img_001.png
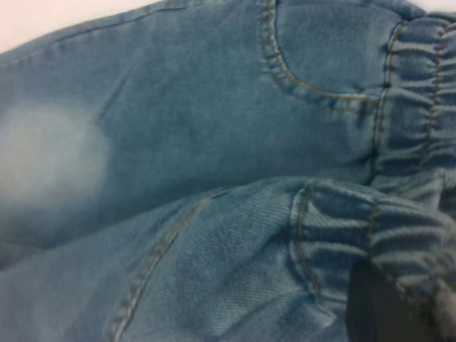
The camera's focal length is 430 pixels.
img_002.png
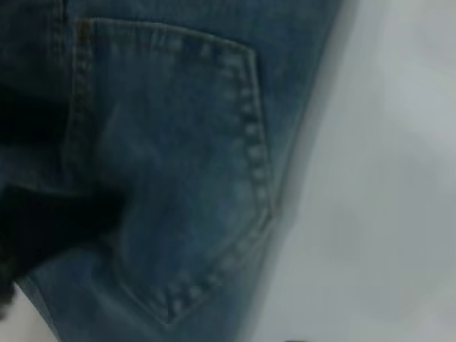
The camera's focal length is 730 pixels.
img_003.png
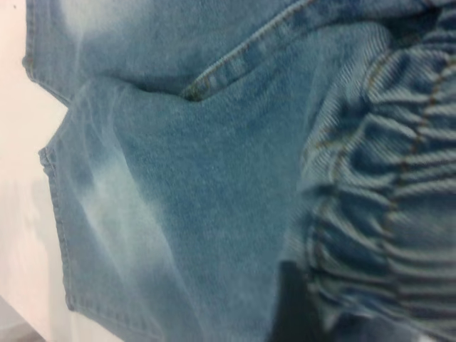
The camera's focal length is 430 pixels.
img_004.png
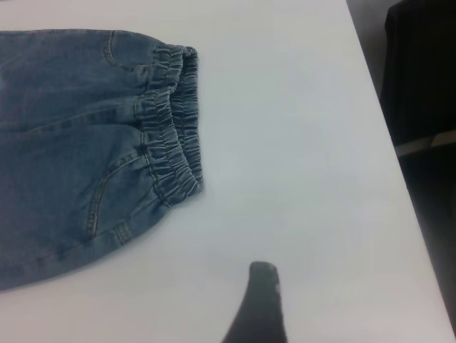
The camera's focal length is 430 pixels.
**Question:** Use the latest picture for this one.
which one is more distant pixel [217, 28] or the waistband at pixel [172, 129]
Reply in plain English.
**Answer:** As for pixel [217, 28] and the waistband at pixel [172, 129], the farther away is pixel [217, 28].

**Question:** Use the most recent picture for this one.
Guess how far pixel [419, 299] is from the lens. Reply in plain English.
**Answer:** Pixel [419, 299] appears at a camera distance of 41.2 centimeters.

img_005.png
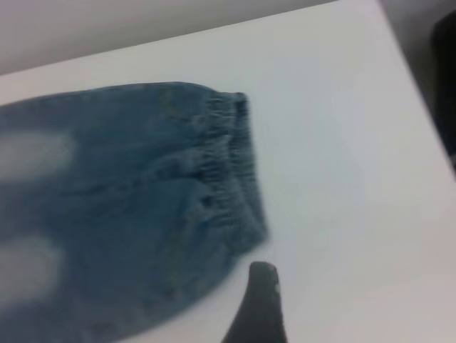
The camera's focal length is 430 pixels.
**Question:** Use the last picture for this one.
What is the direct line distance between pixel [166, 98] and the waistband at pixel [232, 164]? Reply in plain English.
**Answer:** Pixel [166, 98] and the waistband at pixel [232, 164] sit about 16.3 centimeters from each other.

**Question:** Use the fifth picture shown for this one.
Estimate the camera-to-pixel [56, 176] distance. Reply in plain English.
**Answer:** In camera coordinates, pixel [56, 176] has a depth of 60.9 centimeters.

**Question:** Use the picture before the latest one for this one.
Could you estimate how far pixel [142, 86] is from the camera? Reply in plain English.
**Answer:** Seen from the camera, pixel [142, 86] lies at a depth of 55.0 centimeters.

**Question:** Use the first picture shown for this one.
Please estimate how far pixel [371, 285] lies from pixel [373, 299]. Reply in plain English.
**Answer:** Straight-line distance, pixel [371, 285] to pixel [373, 299]: 0.7 centimeters.

